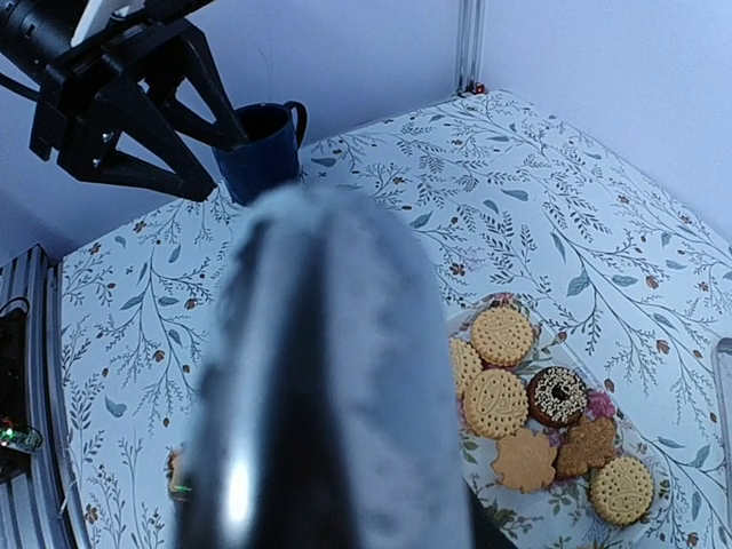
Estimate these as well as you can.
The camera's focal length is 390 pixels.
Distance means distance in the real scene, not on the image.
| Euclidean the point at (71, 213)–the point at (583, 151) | 688 mm |
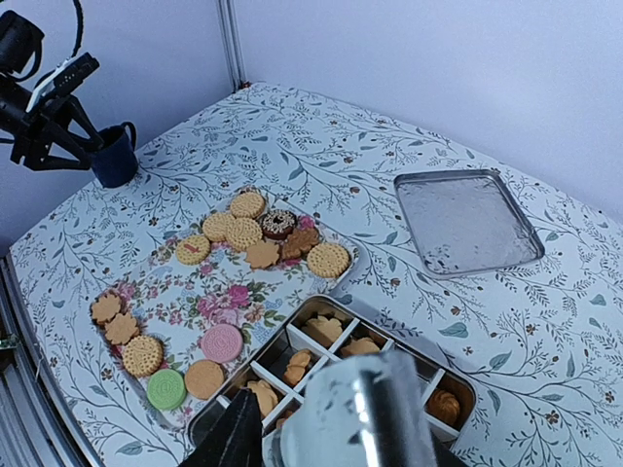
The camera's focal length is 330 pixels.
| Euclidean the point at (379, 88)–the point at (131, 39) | 524 mm |
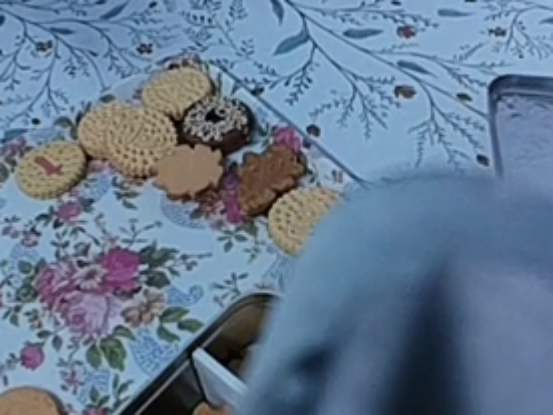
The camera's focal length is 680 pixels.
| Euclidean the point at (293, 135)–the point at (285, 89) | 64 mm |
